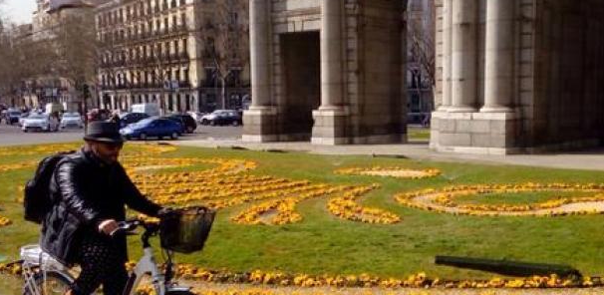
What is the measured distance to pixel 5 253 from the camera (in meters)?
9.97

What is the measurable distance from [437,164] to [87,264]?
579 inches

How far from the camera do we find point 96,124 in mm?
5343

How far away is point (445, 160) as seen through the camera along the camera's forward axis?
20140mm

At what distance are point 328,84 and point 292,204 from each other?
16.3 meters

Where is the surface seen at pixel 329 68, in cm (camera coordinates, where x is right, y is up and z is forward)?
(119, 338, 2839)

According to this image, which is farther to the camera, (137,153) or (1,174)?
(137,153)

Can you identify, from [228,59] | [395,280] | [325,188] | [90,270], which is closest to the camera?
[90,270]

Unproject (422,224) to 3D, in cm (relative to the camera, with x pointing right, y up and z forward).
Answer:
(192, -123, 1051)

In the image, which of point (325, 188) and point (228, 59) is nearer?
point (325, 188)

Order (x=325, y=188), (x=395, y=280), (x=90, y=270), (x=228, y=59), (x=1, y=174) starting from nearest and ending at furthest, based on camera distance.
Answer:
(x=90, y=270)
(x=395, y=280)
(x=325, y=188)
(x=1, y=174)
(x=228, y=59)

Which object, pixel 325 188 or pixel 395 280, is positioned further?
pixel 325 188

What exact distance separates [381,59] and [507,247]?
2157cm

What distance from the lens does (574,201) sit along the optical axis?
1212 cm

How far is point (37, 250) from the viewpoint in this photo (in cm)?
599

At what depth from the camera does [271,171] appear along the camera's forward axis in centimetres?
1849

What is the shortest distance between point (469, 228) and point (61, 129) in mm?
53617

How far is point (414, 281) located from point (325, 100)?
21758 mm

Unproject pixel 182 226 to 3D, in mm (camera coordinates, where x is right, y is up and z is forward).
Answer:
(-847, -567, 4844)

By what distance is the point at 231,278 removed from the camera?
799 centimetres

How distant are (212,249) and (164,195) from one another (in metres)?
5.58

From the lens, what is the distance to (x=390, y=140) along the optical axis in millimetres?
30313

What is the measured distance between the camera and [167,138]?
132 feet
